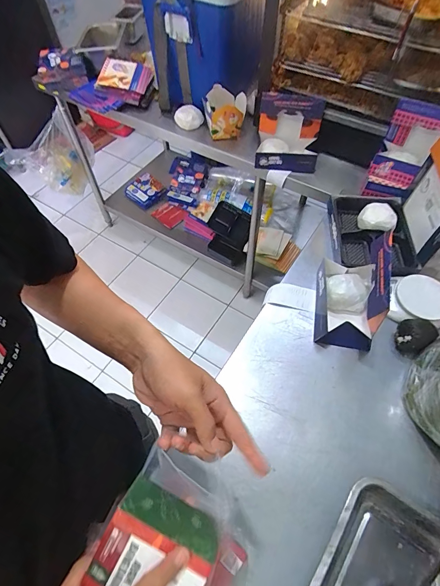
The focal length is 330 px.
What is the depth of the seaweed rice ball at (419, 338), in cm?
63.8
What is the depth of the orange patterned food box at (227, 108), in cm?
104.4
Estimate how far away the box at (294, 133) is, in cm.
95.8
